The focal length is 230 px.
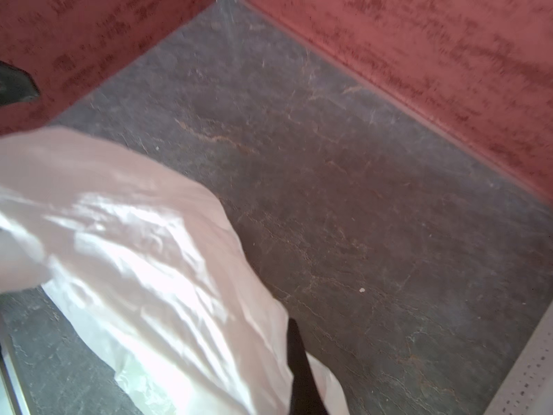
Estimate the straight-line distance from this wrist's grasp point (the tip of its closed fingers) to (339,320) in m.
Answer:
0.262

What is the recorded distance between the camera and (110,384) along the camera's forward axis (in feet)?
1.074

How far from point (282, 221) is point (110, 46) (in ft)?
1.879

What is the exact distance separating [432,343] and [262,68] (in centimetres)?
53.6

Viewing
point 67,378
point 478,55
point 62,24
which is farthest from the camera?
point 62,24

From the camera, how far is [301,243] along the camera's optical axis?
36.4 centimetres

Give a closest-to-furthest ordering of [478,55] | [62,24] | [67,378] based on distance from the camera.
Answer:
1. [478,55]
2. [67,378]
3. [62,24]

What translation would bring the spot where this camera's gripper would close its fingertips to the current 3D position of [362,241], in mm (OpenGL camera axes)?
(130, 0, -260)

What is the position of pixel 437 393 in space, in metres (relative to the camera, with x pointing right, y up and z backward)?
(0.199, -0.214, -0.287)

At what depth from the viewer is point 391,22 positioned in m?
0.364

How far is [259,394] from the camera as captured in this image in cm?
6.2

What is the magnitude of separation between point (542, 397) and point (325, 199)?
0.286 m

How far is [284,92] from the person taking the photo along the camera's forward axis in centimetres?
46.6

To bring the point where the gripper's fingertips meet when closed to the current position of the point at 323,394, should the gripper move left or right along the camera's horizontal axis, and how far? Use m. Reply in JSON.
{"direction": "right", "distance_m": 0.035}

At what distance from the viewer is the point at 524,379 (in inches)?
10.26

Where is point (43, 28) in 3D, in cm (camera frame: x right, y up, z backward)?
(-45.7, 32.8, -45.5)

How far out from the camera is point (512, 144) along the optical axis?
1.144 feet

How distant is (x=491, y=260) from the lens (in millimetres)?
328

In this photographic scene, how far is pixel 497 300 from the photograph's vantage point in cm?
31.2

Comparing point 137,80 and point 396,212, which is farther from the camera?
point 137,80

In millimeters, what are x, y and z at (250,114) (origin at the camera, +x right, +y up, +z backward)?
(-52, 171, -456)

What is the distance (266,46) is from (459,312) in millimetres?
575

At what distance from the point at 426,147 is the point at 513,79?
0.126 meters

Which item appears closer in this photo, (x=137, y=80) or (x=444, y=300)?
(x=444, y=300)

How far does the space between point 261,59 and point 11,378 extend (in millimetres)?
653

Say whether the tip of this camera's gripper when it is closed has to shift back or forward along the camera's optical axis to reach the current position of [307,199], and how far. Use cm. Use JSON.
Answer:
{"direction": "forward", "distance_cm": 29.1}

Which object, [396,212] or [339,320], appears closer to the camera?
[339,320]
